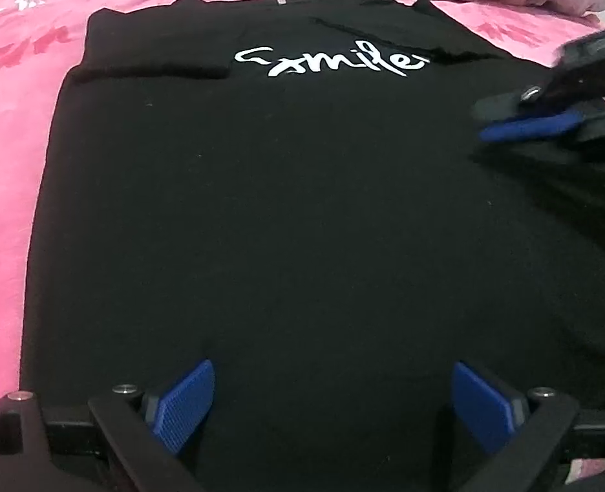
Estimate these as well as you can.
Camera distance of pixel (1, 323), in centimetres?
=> 16.4 centimetres
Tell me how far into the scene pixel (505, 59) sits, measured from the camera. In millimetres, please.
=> 438 millimetres
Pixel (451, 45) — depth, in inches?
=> 17.2 inches
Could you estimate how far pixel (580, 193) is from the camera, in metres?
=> 0.257 metres
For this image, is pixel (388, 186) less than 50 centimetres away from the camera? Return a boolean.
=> true
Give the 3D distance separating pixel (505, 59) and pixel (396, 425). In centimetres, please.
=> 42.3 centimetres
